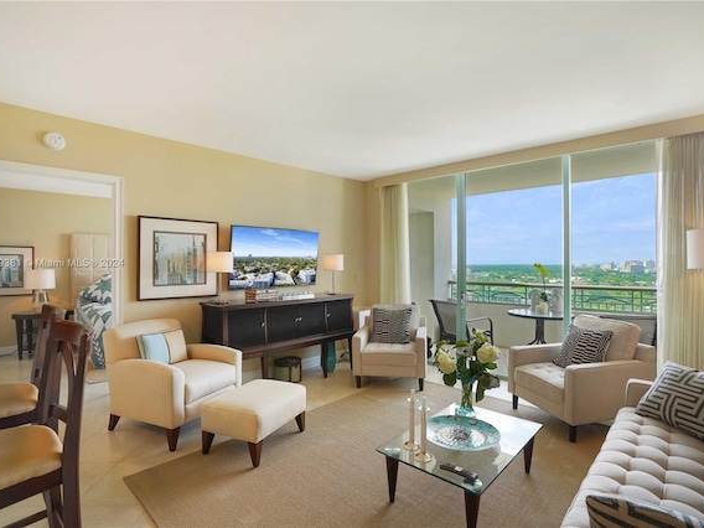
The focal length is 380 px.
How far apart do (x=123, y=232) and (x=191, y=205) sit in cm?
69

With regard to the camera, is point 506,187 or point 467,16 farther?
point 506,187

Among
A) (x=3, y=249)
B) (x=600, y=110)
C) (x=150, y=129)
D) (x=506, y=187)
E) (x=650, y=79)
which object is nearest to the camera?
(x=650, y=79)

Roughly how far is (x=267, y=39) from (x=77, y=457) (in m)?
2.16

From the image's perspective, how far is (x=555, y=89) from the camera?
104 inches

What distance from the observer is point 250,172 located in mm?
4452

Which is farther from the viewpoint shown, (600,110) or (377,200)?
(377,200)

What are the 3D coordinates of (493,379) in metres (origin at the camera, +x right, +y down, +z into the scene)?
(0.87, 0.71, 2.29)

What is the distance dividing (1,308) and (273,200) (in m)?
4.34

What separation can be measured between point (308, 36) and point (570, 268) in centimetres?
342

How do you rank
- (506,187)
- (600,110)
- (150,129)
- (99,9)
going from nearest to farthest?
(99,9)
(600,110)
(150,129)
(506,187)

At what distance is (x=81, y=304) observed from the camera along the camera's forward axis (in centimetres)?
525

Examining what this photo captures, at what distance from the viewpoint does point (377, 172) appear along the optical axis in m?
5.22

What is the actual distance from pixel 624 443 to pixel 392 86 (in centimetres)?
252

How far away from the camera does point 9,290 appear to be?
5.57m

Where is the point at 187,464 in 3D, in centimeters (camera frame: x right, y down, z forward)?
(-109, 133, 255)

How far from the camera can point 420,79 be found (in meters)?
2.52

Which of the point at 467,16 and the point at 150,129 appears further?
the point at 150,129

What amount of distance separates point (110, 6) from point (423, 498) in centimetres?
301

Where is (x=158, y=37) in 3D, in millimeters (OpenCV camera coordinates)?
(-1054, -1233, 2088)

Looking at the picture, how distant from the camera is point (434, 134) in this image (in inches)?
142

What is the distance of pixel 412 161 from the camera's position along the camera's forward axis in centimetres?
463

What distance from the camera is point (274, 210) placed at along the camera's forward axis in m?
4.69
